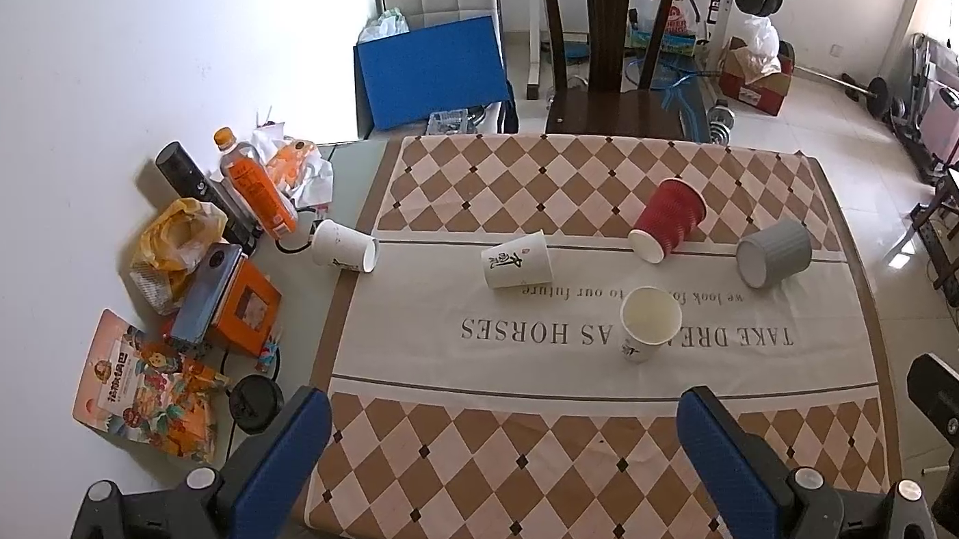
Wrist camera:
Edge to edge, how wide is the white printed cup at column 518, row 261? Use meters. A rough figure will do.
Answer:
About 0.09 meters.
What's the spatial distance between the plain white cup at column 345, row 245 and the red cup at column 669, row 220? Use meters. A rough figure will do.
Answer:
About 0.46 meters.
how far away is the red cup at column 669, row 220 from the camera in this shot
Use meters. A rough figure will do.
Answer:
About 0.54 meters.
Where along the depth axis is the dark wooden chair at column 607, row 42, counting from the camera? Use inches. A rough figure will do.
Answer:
About 47 inches.
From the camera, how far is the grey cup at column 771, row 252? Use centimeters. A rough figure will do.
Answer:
About 49 centimeters.
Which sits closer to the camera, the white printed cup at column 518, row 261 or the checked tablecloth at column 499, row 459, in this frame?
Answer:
The checked tablecloth.
